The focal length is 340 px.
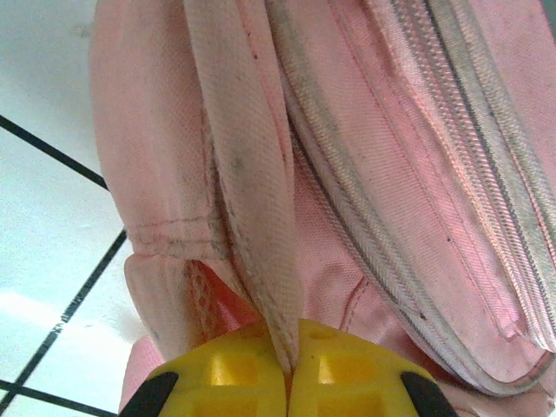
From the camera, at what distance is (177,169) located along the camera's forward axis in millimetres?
88

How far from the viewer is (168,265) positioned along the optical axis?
0.098m

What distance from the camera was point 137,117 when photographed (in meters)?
0.099

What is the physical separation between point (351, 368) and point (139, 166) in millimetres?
81

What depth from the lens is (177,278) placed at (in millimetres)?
96

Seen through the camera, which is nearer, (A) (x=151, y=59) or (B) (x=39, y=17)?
(A) (x=151, y=59)

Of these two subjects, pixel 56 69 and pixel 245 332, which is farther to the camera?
pixel 56 69

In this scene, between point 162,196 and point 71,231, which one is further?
point 71,231

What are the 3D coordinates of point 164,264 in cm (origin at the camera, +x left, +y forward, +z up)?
(3.2, 9.9, -1.6)

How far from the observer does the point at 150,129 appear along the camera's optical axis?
0.309 feet

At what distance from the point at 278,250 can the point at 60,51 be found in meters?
0.136

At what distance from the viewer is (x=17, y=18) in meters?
0.135

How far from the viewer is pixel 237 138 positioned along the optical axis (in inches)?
2.84

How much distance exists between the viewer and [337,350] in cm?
7.3

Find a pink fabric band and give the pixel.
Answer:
(248, 218)

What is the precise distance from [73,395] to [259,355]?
5.86 inches

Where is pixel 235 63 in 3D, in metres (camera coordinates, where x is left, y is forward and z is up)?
(0.008, 0.071, 0.030)
